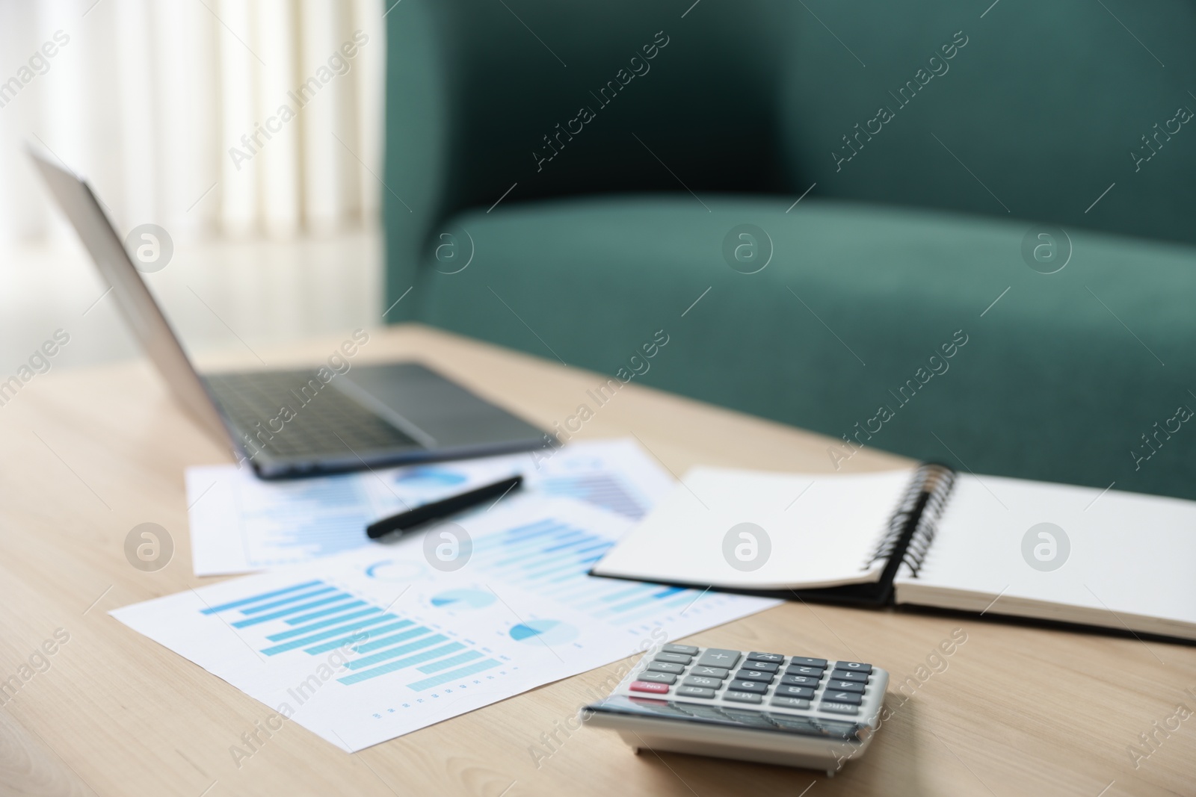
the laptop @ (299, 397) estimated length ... 36.0 centimeters
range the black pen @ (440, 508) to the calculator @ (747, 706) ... 25.9 centimeters
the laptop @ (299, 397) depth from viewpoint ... 105.6 centimeters
